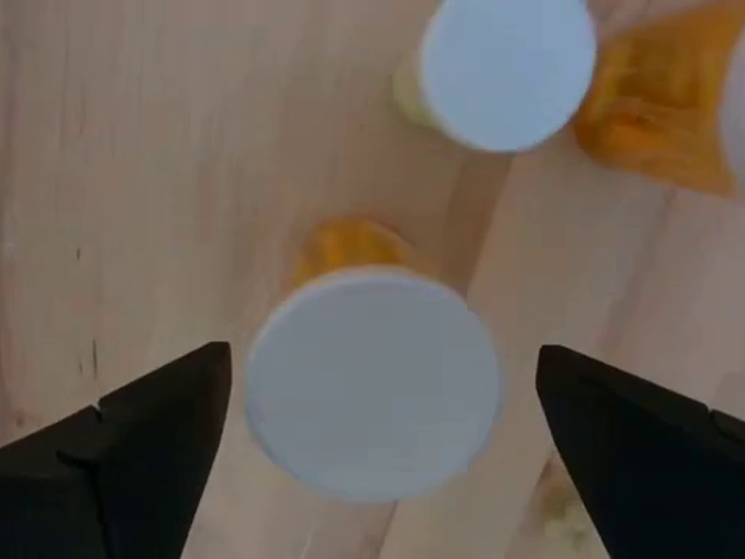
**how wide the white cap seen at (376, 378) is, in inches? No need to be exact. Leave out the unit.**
2

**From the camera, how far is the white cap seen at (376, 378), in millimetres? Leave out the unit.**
91

